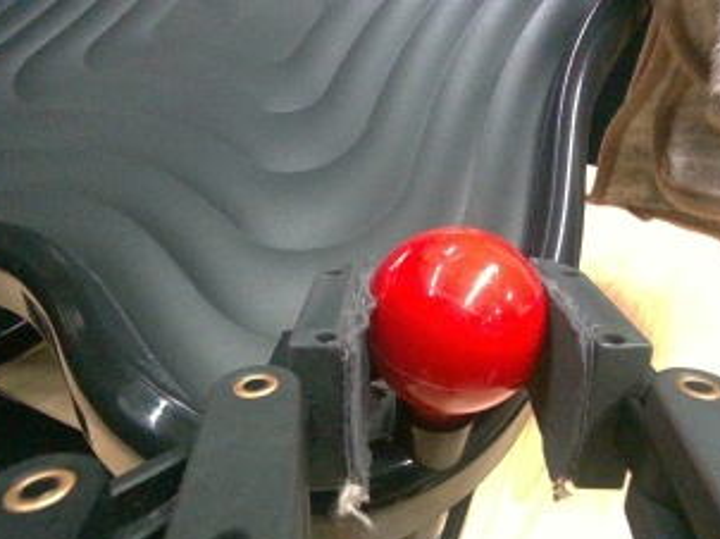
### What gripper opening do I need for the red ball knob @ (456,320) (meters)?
0.031 m

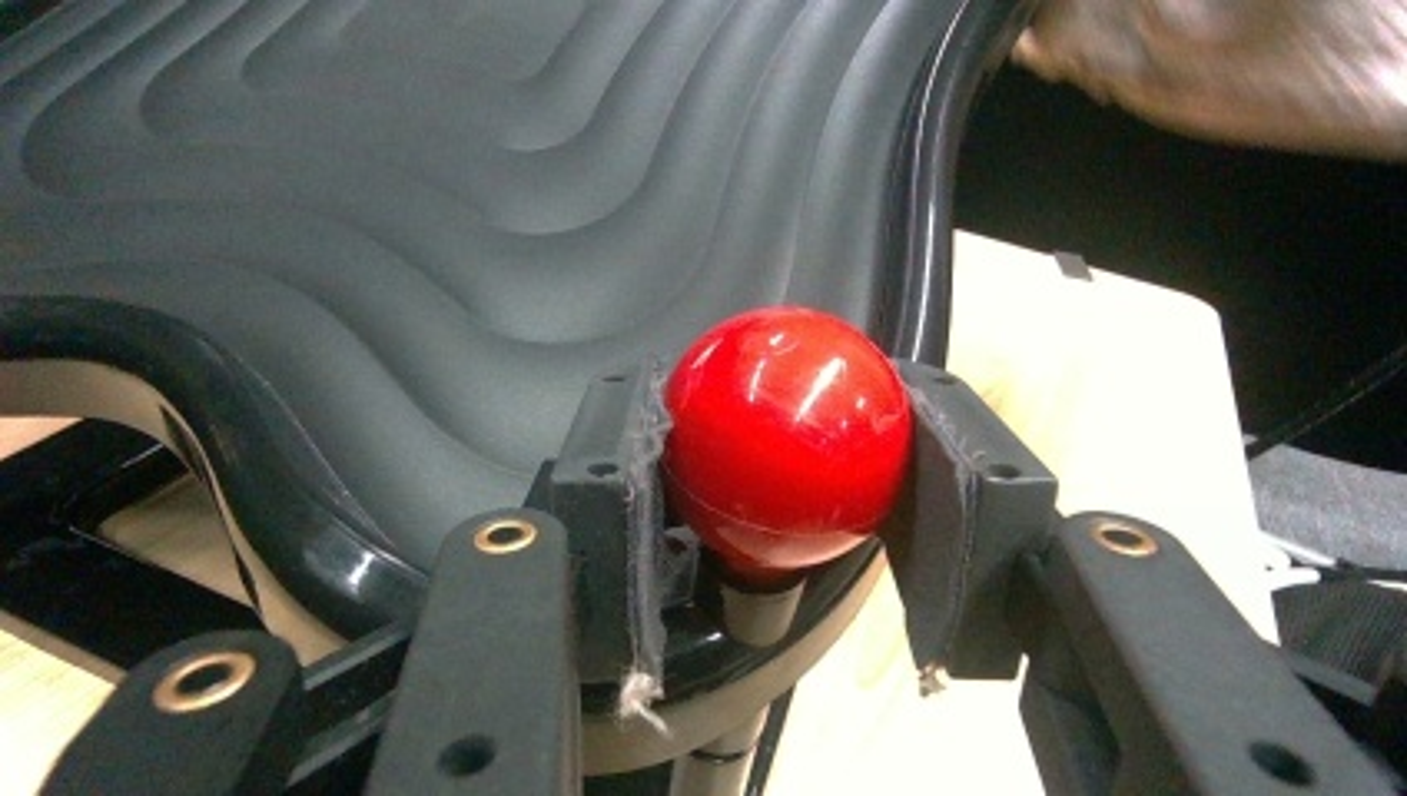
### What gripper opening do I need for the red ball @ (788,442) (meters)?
0.031 m

